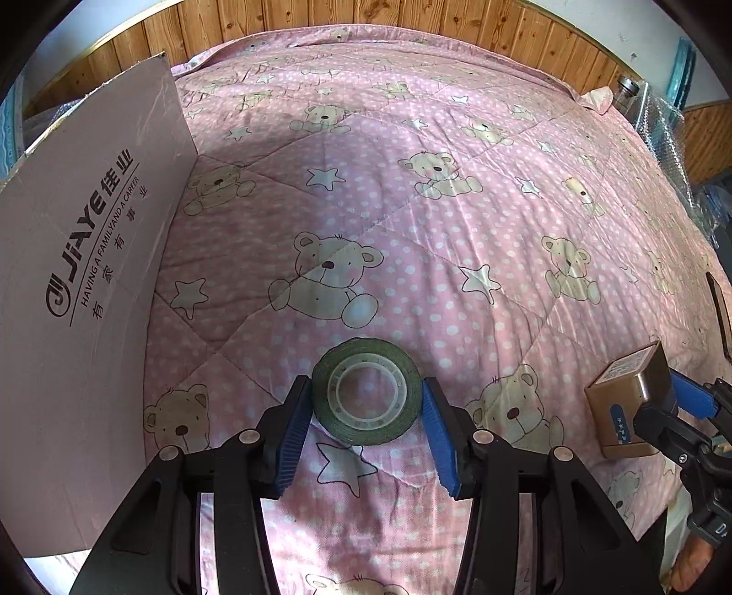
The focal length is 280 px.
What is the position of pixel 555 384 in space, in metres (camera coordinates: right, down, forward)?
(0.109, 0.043, 0.132)

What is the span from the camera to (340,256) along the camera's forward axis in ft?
0.53

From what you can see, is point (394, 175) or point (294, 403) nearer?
point (294, 403)

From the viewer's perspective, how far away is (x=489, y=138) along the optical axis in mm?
238

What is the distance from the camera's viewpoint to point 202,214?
173mm

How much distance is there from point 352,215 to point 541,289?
0.14 meters

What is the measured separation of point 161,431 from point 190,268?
0.10m

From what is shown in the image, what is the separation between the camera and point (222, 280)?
15.1 centimetres

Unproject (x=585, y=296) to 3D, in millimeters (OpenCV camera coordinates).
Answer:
(161, -10, 159)

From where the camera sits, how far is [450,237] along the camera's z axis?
0.562ft

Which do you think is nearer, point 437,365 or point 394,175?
point 437,365

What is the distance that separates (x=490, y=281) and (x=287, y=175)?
163mm

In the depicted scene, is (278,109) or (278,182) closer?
(278,182)

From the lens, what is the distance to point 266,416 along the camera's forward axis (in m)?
0.09

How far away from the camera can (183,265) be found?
15.4cm

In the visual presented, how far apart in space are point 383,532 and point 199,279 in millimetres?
171

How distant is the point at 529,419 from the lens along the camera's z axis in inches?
4.82

